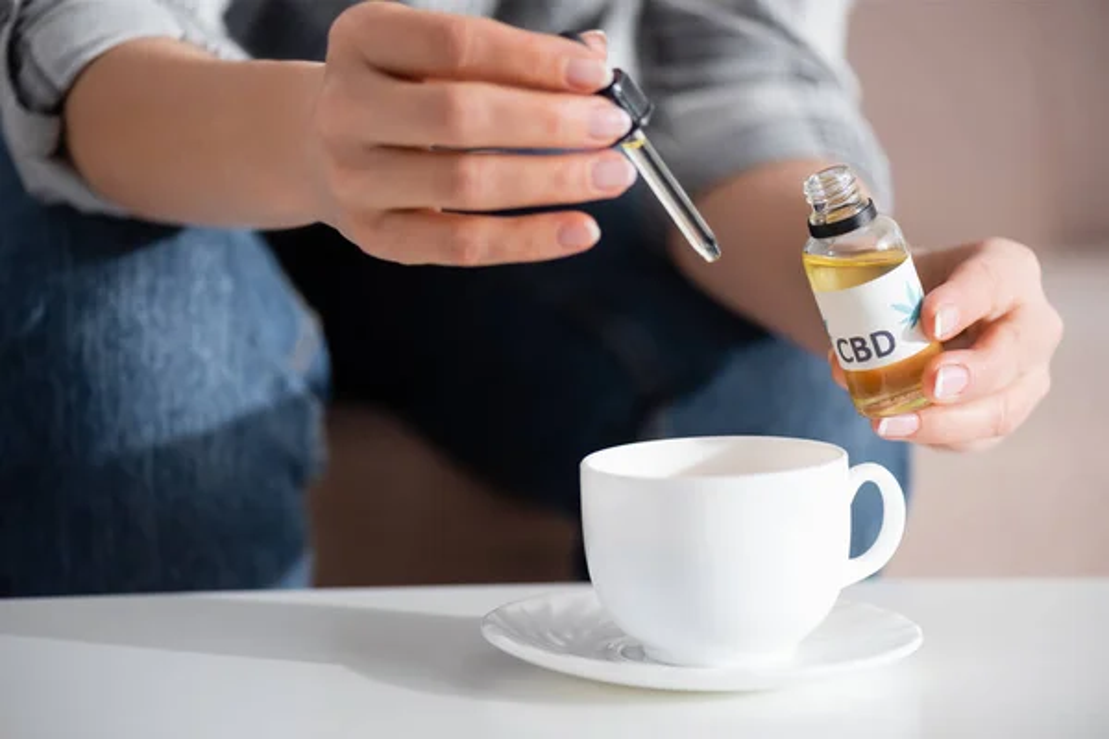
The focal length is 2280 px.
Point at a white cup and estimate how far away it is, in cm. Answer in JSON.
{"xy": [729, 544], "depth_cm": 70.1}
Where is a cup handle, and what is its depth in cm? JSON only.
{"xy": [888, 521], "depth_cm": 75.5}
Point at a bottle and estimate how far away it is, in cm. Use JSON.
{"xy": [867, 296], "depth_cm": 77.1}
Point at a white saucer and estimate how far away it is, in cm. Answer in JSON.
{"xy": [625, 660], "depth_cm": 73.5}
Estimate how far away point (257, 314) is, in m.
1.09
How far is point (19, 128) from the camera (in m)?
1.02
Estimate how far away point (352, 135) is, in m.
0.81
